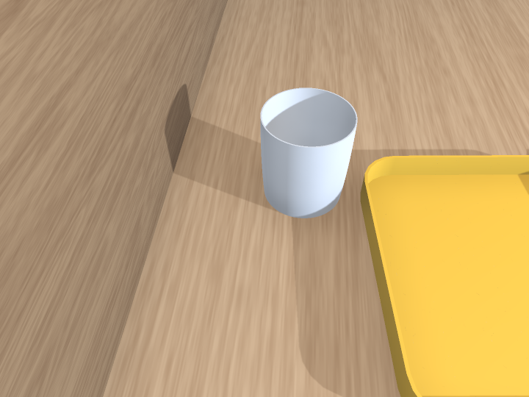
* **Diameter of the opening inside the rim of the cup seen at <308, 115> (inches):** 3 inches
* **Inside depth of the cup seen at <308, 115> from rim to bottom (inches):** 3 inches
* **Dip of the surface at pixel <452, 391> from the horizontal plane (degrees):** 0 degrees
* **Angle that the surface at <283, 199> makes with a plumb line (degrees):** 3 degrees
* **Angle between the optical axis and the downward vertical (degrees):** 42 degrees
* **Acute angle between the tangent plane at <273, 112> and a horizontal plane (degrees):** 90 degrees
